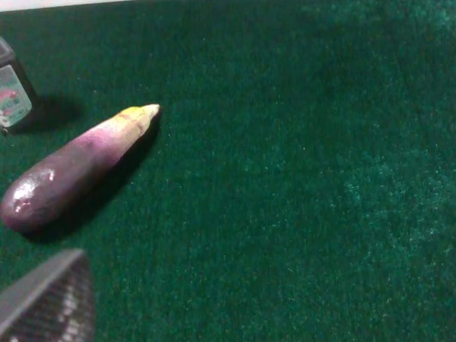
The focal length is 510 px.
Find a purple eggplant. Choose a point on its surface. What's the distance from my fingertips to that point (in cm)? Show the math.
Where the fingertips would meet: at (292, 282), depth ≈ 12.0 cm
Purple eggplant: at (74, 171), depth ≈ 44.1 cm
Forward = object depth − fingertip depth = 44.1 − 12.0 = 32.1 cm
Right of the fingertips ≈ -17.3 cm
Down from the fingertips ≈ -1.2 cm
Total distance = √(forward² + right² + down²) = √(32.1² + (-17.3)² + (-1.2)²) = 36.5 cm
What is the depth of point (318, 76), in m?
0.559
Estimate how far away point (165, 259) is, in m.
0.421
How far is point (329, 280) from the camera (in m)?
0.403
